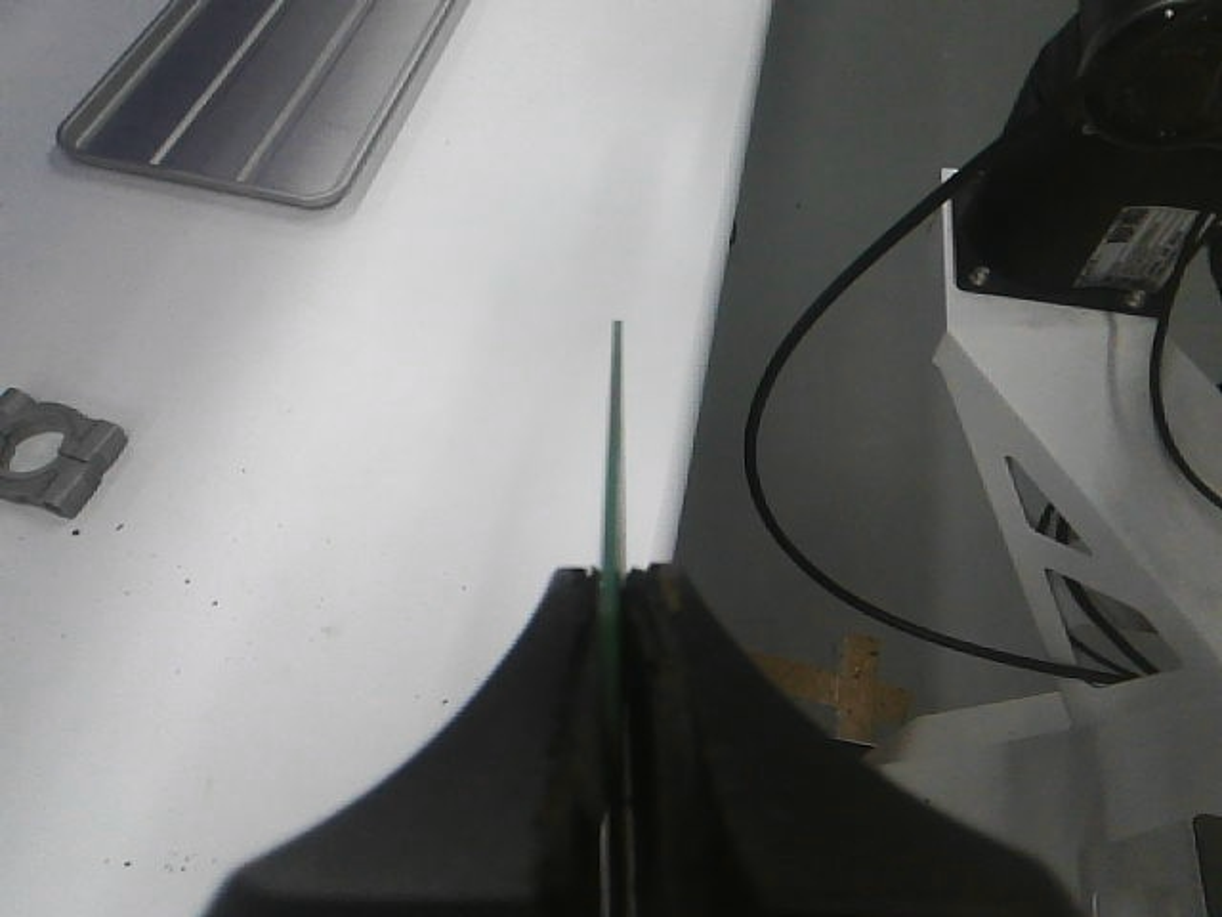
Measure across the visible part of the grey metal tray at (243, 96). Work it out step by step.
True size ~ 16.0 cm
Edge pixels: (79, 104), (409, 104)
Apparent size = 409 - 79 = 330 px
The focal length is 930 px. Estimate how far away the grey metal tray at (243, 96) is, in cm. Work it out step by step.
Distance from the camera = focal length * true size / apparent size = 930 * 16.0 / 330 = 45.1 cm
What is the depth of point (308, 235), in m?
0.440
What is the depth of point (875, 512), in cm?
119.3
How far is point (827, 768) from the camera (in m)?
0.073
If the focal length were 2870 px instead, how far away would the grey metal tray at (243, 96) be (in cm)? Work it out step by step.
Distance from the camera = focal length * true size / apparent size = 2870 * 16.0 / 330 = 139.2 cm
